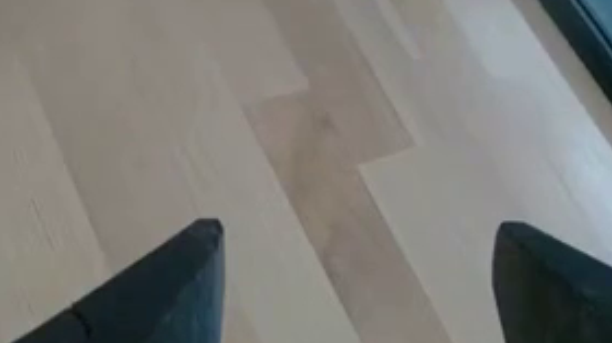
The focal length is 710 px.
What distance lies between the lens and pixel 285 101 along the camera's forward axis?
363mm

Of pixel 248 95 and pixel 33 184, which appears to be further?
pixel 248 95

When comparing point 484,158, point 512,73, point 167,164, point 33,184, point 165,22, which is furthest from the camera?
point 512,73

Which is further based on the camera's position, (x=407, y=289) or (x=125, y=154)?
(x=407, y=289)

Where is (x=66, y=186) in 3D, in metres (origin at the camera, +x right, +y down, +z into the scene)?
(-0.097, 0.006, 0.286)

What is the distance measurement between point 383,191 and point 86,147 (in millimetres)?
149

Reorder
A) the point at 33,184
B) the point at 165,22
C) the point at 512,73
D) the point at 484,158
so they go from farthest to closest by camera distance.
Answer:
the point at 512,73, the point at 484,158, the point at 165,22, the point at 33,184

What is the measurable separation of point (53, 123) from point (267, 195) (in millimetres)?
100

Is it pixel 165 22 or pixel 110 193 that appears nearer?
pixel 110 193

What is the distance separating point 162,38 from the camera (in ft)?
1.138

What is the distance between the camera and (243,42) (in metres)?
0.370

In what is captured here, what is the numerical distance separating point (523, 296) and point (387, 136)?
0.290m

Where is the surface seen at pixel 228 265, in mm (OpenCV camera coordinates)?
(-33, 40, 302)

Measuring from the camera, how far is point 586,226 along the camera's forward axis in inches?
16.69

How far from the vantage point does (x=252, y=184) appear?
328 mm

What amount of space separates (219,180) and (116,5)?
10.3 centimetres

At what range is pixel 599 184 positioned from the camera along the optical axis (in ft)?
1.484

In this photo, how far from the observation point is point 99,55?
1.066 feet

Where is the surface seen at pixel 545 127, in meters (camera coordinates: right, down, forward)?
(0.152, -0.028, 0.454)

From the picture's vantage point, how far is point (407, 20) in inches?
17.47

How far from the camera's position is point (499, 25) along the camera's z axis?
0.488 meters

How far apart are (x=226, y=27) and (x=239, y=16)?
0.041ft

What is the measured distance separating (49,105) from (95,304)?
0.240 metres
